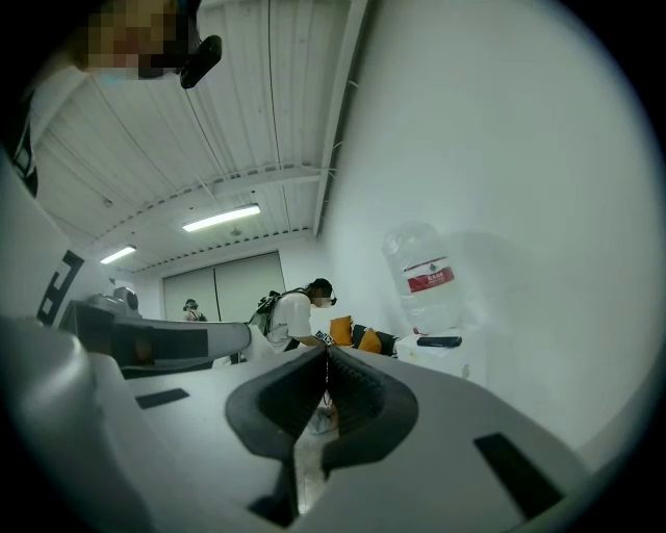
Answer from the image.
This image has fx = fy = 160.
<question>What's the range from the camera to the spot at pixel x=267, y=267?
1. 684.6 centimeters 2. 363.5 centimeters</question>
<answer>2</answer>
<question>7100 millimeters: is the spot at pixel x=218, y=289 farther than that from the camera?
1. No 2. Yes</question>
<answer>1</answer>
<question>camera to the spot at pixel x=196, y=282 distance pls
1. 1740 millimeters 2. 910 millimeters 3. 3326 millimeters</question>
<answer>3</answer>
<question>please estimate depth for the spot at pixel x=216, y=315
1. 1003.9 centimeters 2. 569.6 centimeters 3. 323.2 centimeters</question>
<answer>3</answer>
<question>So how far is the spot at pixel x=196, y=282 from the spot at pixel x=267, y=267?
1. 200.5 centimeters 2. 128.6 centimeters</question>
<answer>1</answer>
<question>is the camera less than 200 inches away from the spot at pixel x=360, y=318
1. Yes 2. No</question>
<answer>1</answer>
